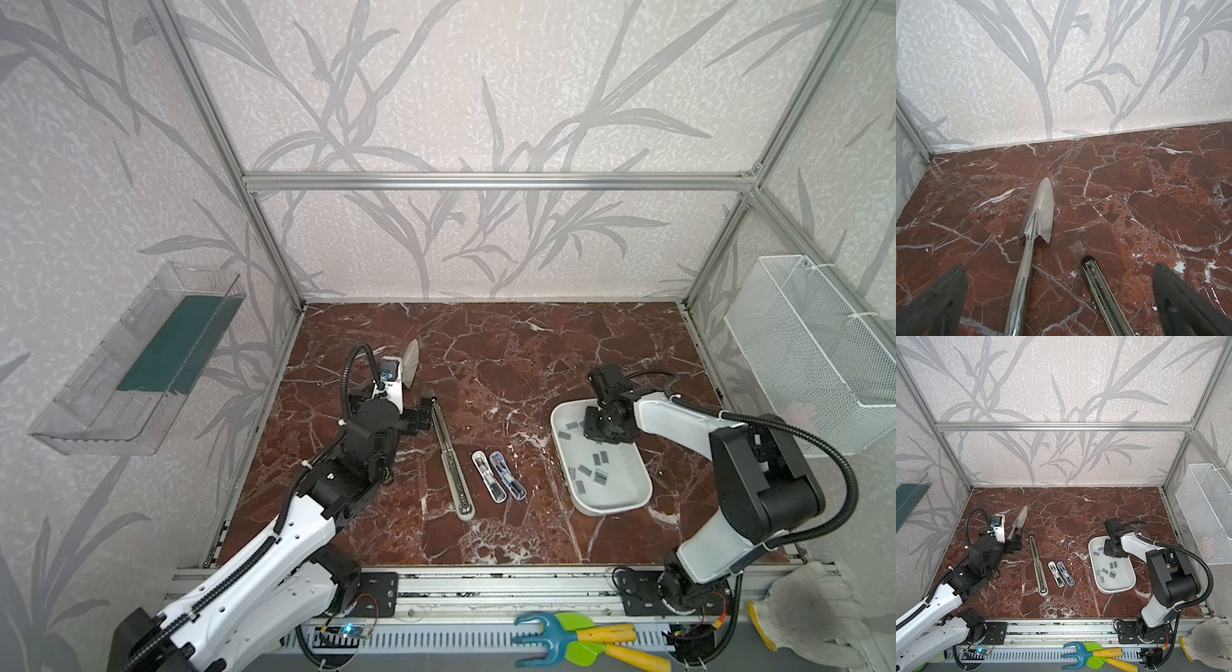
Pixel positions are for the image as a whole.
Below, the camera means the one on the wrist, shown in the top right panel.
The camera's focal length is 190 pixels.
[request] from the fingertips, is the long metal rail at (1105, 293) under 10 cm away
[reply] nope
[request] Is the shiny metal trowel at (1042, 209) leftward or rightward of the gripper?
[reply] Left, I think.
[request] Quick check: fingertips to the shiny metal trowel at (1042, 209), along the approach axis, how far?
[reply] That'd be 244 mm.
